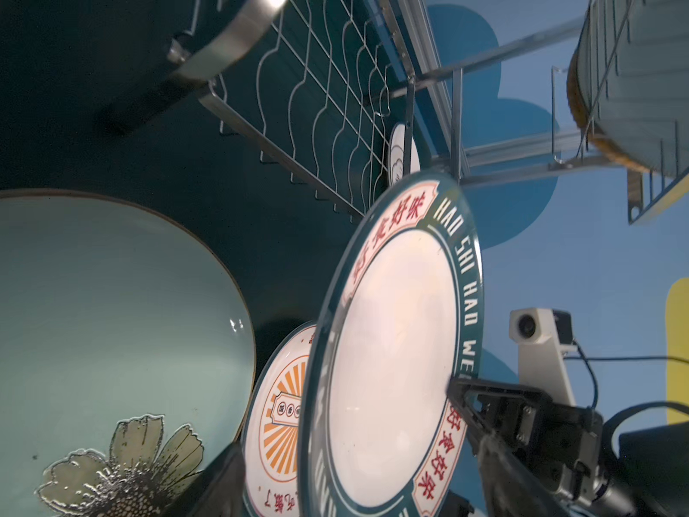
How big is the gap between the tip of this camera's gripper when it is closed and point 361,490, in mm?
91

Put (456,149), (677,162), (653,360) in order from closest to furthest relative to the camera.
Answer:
(677,162), (456,149), (653,360)

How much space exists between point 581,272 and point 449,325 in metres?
0.610

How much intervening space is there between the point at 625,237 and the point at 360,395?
2.507 feet

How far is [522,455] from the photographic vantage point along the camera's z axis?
0.202 meters

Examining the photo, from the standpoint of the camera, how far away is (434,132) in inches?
26.84

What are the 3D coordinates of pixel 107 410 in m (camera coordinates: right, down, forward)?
(-0.139, 0.084, 0.174)

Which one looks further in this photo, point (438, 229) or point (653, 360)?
point (653, 360)

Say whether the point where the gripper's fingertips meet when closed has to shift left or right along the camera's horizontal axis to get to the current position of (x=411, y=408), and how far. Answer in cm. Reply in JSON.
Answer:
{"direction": "right", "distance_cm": 4.2}

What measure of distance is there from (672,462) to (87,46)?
44.6cm

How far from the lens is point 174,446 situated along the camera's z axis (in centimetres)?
20.3

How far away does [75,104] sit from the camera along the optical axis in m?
0.171

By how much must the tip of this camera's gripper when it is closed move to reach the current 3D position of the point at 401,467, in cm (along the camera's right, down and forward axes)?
(3.5, 8.1, 10.0)

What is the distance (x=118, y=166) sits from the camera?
186 mm

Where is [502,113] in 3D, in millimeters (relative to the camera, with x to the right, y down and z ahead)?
(360, -304, 651)

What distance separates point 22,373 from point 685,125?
0.397 meters

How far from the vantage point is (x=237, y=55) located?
12.9 centimetres

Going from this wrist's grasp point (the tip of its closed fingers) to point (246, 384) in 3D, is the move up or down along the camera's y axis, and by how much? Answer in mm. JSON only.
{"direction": "down", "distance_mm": 40}

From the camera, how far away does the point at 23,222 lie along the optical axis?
5.72 inches

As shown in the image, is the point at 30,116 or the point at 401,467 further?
the point at 401,467

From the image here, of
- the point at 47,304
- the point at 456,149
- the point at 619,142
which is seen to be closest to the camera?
the point at 47,304

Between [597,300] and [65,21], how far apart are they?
2.828 ft

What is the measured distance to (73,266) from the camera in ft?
0.522

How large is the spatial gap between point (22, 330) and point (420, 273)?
210 millimetres

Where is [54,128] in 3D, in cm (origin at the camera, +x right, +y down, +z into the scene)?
(-14.9, -6.3, 16.4)

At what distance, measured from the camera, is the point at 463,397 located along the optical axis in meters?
0.220

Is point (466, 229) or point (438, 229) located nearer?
point (438, 229)
